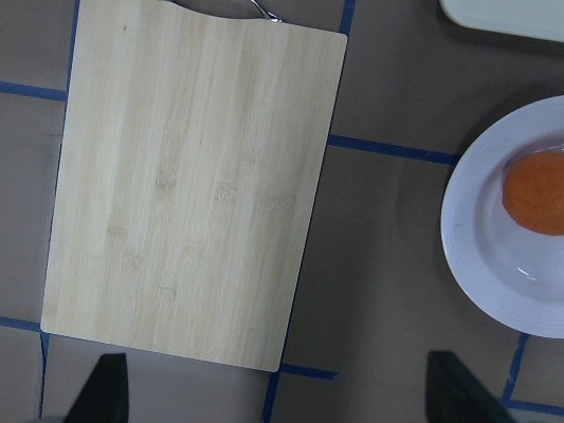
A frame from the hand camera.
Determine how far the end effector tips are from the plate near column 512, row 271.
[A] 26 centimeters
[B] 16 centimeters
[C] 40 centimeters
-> C
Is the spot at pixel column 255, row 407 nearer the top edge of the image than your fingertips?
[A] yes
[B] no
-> B
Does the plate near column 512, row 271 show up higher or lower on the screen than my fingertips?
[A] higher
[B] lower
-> A
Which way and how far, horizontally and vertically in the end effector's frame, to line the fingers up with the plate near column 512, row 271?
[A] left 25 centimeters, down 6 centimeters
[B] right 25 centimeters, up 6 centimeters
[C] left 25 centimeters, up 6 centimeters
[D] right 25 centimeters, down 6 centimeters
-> D
